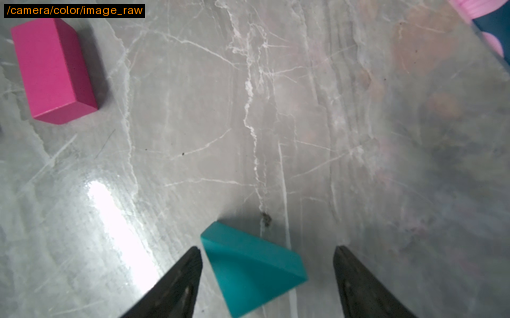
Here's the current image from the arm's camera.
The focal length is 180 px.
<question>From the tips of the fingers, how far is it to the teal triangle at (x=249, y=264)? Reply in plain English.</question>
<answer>10 millimeters away.</answer>
